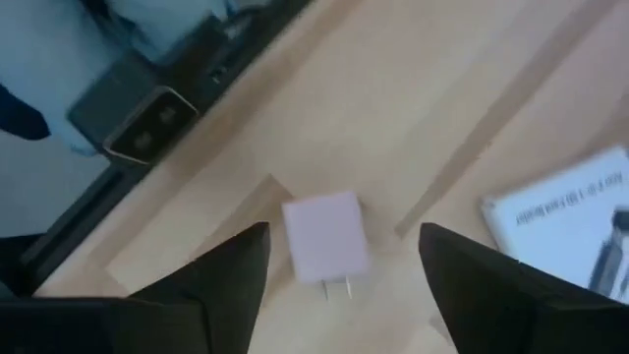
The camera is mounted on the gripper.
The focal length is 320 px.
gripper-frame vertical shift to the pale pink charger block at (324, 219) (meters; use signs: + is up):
-0.023
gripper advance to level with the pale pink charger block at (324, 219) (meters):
0.054
